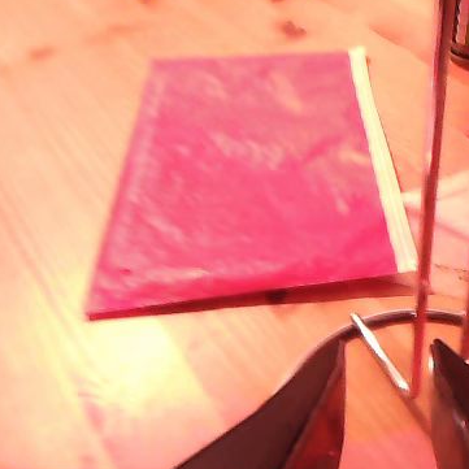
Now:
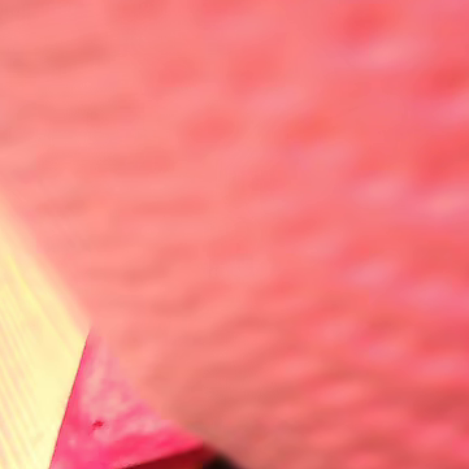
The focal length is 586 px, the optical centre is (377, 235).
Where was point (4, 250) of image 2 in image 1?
[29, 113]
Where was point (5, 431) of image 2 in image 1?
[43, 251]
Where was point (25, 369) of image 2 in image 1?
[56, 208]
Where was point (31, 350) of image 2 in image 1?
[60, 194]
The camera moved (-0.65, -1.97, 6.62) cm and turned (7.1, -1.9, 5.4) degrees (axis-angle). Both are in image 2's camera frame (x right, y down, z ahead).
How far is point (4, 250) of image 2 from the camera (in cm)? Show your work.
In image 1: (29, 113)
Lens distortion: small
Without the rotation = (29, 113) rotated by (-7.1, 1.9, -5.4) degrees = (53, 220)
Parallax in x = 53 - 4 = 49 px
Pixels from centre = 53 - 377 = -324 px
Depth = (focal length × move right - pixels from centre × move ahead) / parallax = (586 × (-0.65) - (-324) × 6.62) / 49 = (-380.9 - (-2144.88)) / 49 = 1763.98 / 49 = 36.0 cm
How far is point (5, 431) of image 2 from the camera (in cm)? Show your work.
In image 1: (43, 251)
Lens distortion: small
Without the rotation = (43, 251) rotated by (-7.1, 1.9, -5.4) degrees = (70, 354)
Parallax in y = 354 - 431 = -77 px
Pixels from centre = 354 - 235 = 119 px
Depth = (focal length × move down - pixels from centre × move ahead) / parallax = (586 × (-1.97) - 119 × 6.62) / (-77) = (-1154.42 - 787.78) / (-77) = -1942.2 / (-77) = 25.2 cm
